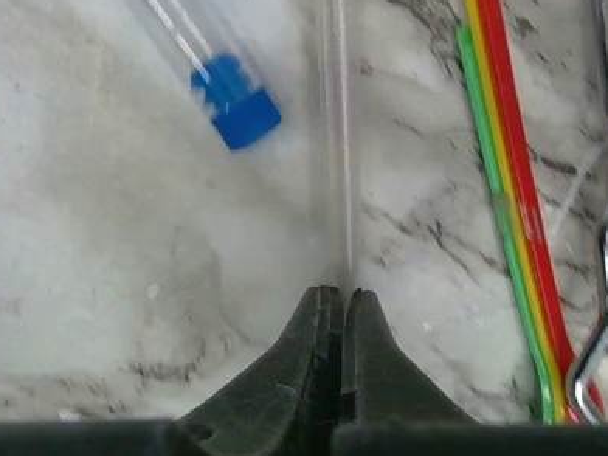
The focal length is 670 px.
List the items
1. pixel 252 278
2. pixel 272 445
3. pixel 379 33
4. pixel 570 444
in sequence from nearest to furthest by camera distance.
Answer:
pixel 570 444 → pixel 272 445 → pixel 379 33 → pixel 252 278

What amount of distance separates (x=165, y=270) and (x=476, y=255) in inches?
2.77

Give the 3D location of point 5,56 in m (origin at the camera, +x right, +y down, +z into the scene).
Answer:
(-0.058, -0.034, 0.137)

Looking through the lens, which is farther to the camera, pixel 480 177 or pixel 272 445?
pixel 480 177

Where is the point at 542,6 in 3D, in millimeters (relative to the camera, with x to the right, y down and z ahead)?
(48, -44, 130)

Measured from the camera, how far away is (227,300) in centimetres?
15.7

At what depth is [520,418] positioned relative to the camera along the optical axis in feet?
0.554

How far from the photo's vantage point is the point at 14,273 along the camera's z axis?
0.155 m

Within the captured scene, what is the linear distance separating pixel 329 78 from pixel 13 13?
62mm

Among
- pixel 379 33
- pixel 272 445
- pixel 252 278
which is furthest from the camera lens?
pixel 252 278

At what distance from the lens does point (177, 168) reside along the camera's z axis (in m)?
0.145

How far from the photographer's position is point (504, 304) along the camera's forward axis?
0.513ft

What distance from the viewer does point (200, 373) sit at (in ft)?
0.540

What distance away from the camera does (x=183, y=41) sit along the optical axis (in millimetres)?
135

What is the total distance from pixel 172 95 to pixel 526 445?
119 mm

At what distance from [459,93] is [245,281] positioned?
0.063 m

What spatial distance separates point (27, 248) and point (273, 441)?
103 millimetres

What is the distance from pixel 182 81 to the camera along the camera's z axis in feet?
0.452

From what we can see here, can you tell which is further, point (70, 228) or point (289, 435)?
point (70, 228)

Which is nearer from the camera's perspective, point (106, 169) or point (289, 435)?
point (289, 435)

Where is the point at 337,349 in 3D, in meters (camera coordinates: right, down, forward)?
(0.006, 0.020, 0.109)

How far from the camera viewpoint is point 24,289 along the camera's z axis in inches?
6.17

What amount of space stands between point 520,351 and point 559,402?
0.053ft
